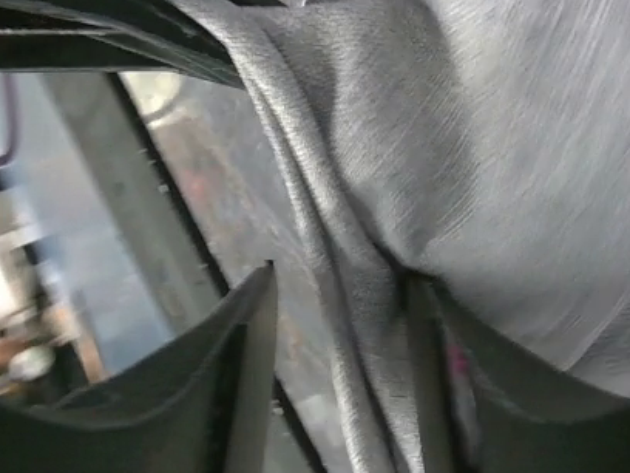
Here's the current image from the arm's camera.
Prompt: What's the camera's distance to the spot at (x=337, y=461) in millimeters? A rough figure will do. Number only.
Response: 287

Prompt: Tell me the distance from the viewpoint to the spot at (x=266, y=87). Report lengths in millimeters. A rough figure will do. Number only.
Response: 126

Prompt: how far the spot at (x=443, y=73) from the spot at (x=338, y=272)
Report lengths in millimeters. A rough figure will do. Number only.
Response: 50

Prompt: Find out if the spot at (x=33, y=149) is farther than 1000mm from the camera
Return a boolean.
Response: false

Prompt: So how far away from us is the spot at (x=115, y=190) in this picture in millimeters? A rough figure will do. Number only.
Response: 402

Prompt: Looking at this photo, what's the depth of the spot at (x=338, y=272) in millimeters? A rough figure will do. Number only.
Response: 138

